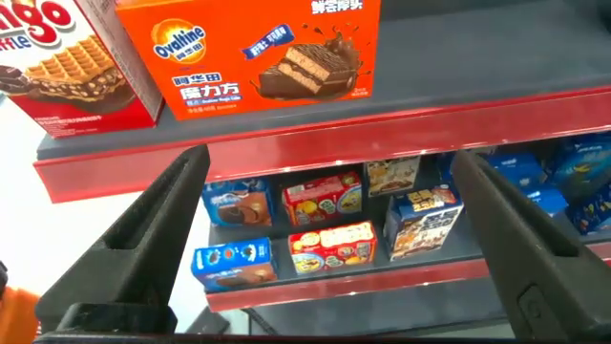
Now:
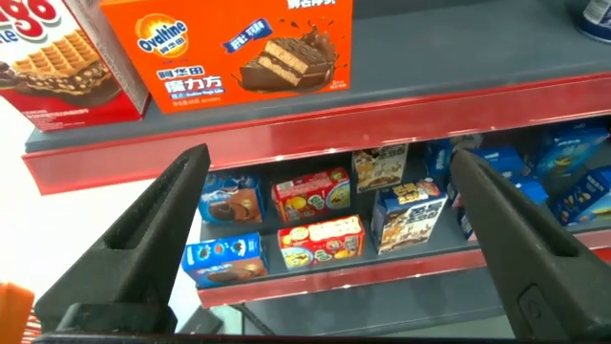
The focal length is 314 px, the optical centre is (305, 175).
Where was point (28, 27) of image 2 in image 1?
[41, 32]
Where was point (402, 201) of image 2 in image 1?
[417, 208]
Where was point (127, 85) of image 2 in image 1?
[141, 92]
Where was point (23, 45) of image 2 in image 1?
[36, 51]
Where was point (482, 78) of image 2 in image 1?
[511, 87]
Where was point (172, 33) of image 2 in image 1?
[189, 39]
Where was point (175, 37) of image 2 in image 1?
[192, 43]
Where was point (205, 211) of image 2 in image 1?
[214, 214]
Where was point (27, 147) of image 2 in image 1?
[38, 154]
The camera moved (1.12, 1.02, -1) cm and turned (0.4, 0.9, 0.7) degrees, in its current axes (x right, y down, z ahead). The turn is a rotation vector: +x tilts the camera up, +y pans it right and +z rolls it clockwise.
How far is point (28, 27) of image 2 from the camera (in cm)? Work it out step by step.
Same point in image 1: (41, 32)
Lens distortion: small
Without the rotation = (41, 32) rotated by (-0.4, -0.9, -0.7) degrees = (32, 36)
Shift in y = 36 - 27 = 9 px, too small to triangulate
Estimated depth ≈ 19.3 cm
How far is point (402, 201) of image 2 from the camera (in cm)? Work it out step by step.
Same point in image 1: (417, 208)
Lens distortion: small
Without the rotation = (417, 208) rotated by (-0.4, -0.9, -0.7) degrees = (412, 209)
Shift in x = 412 - 402 = 10 px
Pixels from centre = 412 - 305 = 107 px
Depth = (focal length × move right - pixels from centre × move ahead) / shift = (314 × 1.12 - 107 × (-1)) / 10 = (351.68 - (-107)) / 10 = 458.68 / 10 = 45.9 cm
